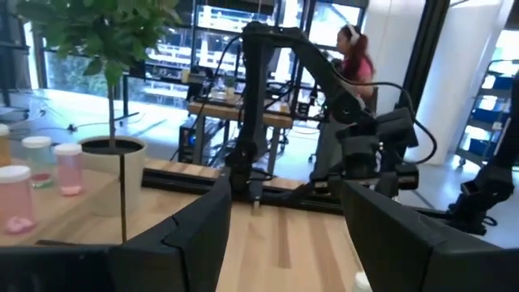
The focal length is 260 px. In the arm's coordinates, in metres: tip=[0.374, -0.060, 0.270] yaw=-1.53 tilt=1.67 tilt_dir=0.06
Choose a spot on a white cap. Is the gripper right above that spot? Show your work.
White cap: at (36, 141)
Spot straight below the gripper: below the image
Error right in the image: about -0.280 m
Error up in the image: about 0.207 m
Image right, in the arm's axes = (cos(yaw), sin(yaw)) = (cos(-1.53), sin(-1.53)) = (0.041, -0.999)
Image up, in the arm's axes = (-sin(yaw), cos(yaw)) = (0.999, 0.041)
Move = error right * image right + error up * image up = -0.280 * (0.041, -0.999) + 0.207 * (0.999, 0.041) = (0.195, 0.288) m
Goal = tip + move = (0.374, -0.060) + (0.195, 0.288) = (0.569, 0.228) m
Distance to move = sqrt(0.195^2 + 0.288^2) = 0.348 m
Lined up (within 0.02 m)? 0.348 >= 0.02, so no
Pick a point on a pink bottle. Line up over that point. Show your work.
Pink bottle: at (17, 213)
Spot straight below the gripper: below the image
Error right in the image: about -0.234 m
Error up in the image: about 0.127 m
Image right, in the arm's axes = (cos(yaw), sin(yaw)) = (cos(-1.53), sin(-1.53)) = (0.041, -0.999)
Image up, in the arm's axes = (-sin(yaw), cos(yaw)) = (0.999, 0.041)
Move = error right * image right + error up * image up = -0.234 * (0.041, -0.999) + 0.127 * (0.999, 0.041) = (0.117, 0.239) m
Goal = tip + move = (0.374, -0.060) + (0.117, 0.239) = (0.491, 0.179) m
Distance to move = sqrt(0.117^2 + 0.239^2) = 0.266 m
Lined up already (within 0.02 m)? 0.266 >= 0.02, so no
